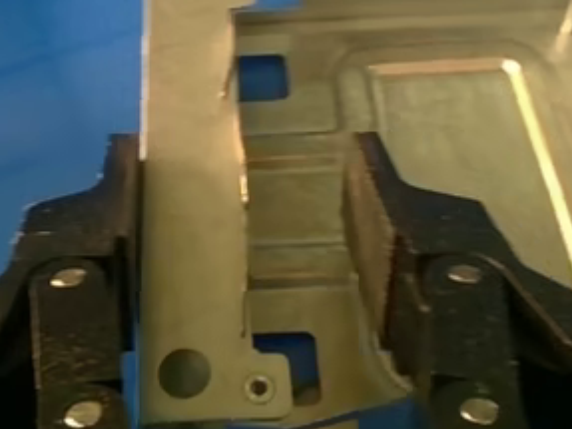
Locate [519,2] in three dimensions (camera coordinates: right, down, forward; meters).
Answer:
(0.052, -0.048, 0.199)

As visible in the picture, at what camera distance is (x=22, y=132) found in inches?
7.33

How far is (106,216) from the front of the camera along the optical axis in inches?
5.18

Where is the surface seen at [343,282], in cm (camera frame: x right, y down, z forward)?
(1.0, 1.2, 16.1)

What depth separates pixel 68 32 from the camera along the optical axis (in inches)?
7.96

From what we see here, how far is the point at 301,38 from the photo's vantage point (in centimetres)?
18.9

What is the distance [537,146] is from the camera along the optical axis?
0.598 ft

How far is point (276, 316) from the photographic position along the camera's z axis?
156 mm

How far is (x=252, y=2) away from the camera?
179 mm

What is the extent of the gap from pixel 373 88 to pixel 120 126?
0.182 feet

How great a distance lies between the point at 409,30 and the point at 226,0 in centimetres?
4.3

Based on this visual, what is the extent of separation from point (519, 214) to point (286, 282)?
0.048m

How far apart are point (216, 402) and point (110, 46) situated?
9.9cm

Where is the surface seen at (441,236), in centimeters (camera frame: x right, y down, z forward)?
(2.1, 0.3, 12.7)

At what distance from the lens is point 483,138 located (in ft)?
0.600

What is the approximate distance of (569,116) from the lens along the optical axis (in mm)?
187
